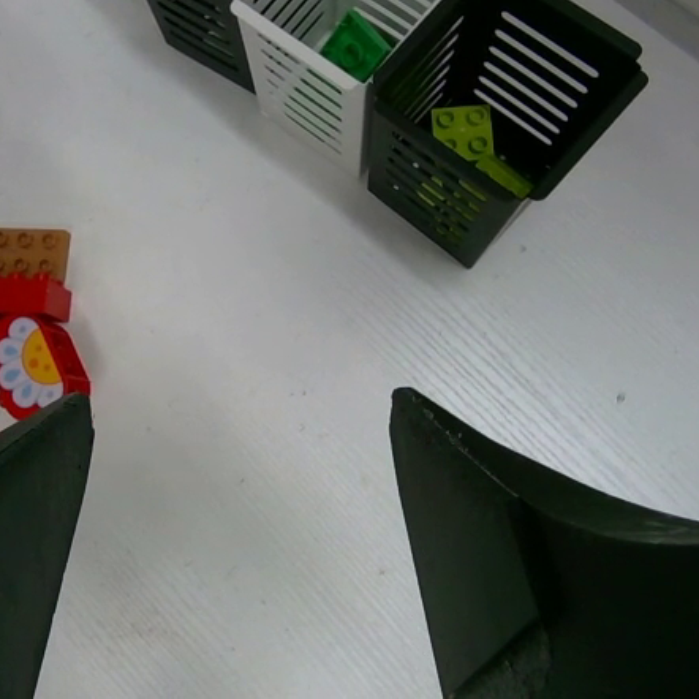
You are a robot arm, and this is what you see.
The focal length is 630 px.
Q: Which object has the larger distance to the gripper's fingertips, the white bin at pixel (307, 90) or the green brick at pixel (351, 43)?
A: green brick
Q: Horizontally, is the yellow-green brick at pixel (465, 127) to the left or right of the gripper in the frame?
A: right
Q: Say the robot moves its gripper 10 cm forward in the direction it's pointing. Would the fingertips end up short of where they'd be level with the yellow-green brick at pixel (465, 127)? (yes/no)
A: yes
